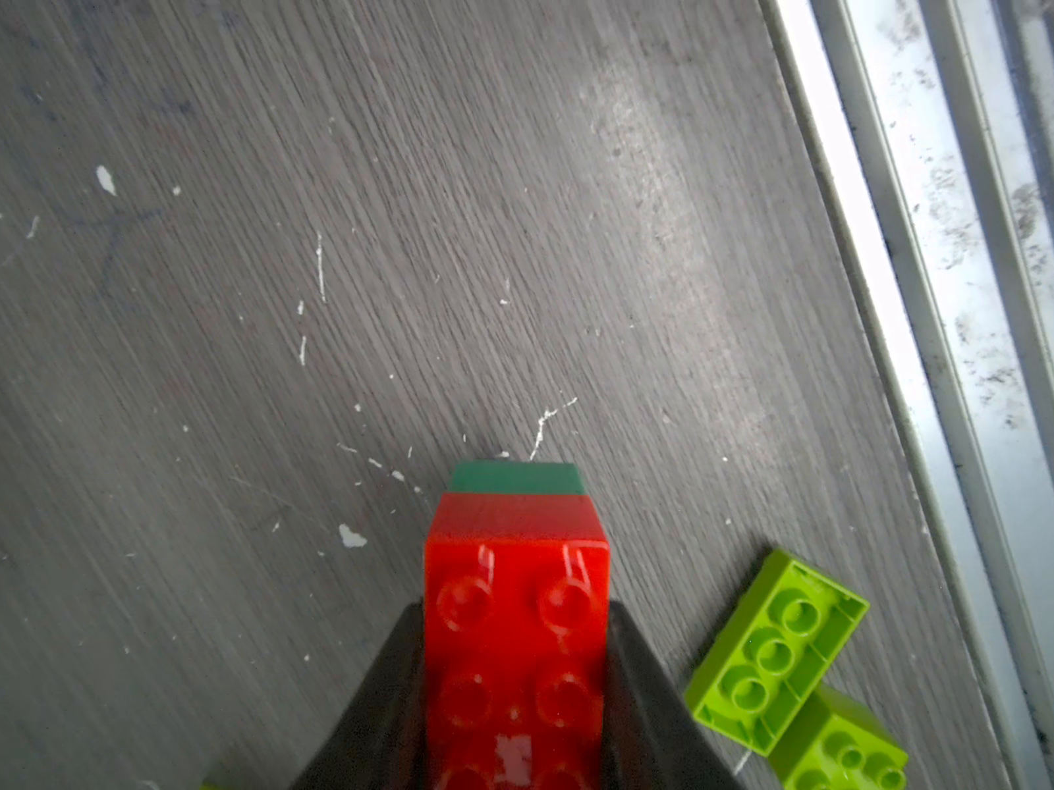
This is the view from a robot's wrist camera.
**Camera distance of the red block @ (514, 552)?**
about 70 mm

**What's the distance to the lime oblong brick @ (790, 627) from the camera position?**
about 154 mm

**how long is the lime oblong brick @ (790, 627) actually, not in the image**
about 64 mm

